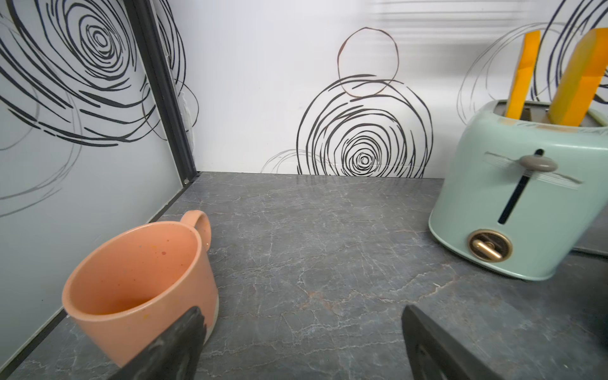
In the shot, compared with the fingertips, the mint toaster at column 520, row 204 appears higher.
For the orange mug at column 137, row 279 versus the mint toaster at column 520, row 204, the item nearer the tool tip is the orange mug.
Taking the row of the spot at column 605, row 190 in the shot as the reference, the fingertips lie below it.
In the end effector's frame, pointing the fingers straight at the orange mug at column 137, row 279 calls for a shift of 15.3 cm to the left and 6.9 cm down.
